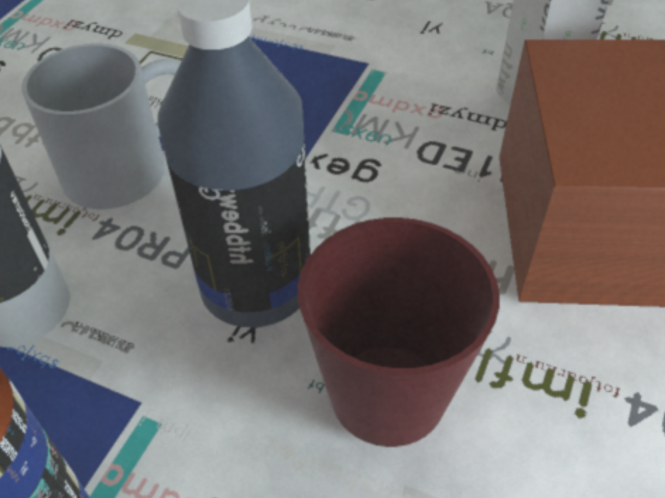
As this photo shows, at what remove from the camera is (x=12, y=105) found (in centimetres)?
56.3

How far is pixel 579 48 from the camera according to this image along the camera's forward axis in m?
0.434

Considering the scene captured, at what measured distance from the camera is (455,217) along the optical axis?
1.555 feet

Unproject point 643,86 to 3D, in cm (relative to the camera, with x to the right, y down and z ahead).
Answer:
(16.8, -8.8, 40.9)

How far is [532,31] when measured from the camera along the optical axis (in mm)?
493

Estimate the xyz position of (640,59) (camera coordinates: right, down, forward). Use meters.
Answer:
(0.173, -0.106, 0.425)

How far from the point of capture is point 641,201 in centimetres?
36.3

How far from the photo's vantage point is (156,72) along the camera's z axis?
473 mm

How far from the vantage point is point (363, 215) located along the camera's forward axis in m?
0.477

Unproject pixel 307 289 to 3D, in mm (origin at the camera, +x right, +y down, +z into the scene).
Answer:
(-12, 19, 326)

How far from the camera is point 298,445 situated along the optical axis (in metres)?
0.369

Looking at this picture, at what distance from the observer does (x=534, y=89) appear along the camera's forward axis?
411mm
